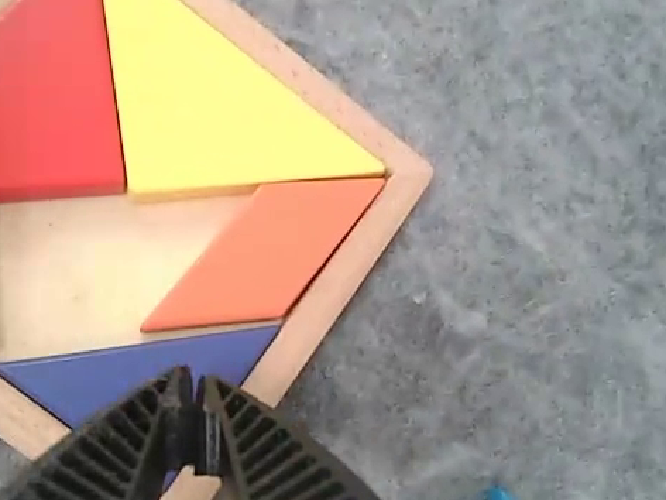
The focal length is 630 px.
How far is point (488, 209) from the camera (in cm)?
18.9
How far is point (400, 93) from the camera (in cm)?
18.9
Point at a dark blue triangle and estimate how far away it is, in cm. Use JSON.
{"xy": [110, 372], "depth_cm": 15.0}
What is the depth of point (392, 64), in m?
0.190
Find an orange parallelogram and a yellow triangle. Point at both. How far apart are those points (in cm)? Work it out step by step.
Orange parallelogram: pixel (273, 249), depth ≈ 16.1 cm
Yellow triangle: pixel (201, 92), depth ≈ 16.4 cm
Difference in the image plane ≈ 4.4 cm
Depth difference = 16.4 − 16.1 = 0.3 cm
Total distance = √(difference in the image plane² + depth difference²) = √(4.4² + 0.3²) = 4.4 cm
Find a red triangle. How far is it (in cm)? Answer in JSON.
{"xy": [6, 113], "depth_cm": 15.2}
